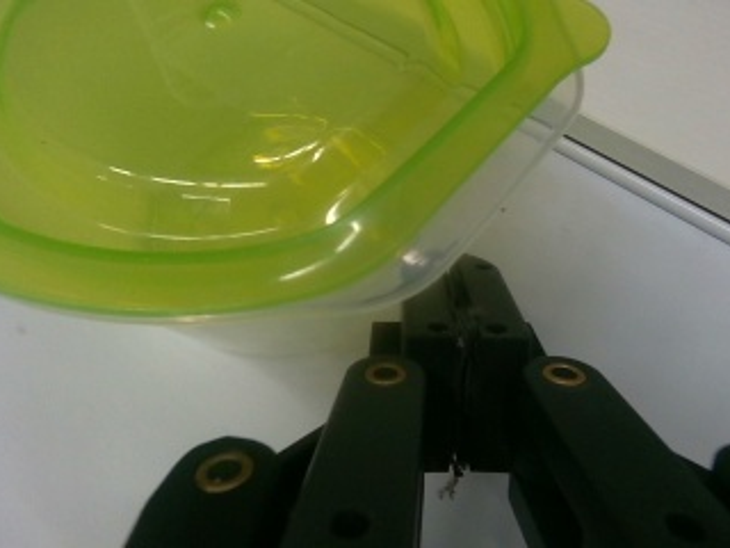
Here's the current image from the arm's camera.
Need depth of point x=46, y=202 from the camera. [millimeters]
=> 127 millimeters
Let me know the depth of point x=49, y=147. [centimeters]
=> 13.8 centimeters
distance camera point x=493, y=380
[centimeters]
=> 7.4 centimeters
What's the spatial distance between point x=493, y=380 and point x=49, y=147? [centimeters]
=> 13.3 centimeters
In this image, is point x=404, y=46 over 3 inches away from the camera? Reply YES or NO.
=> YES
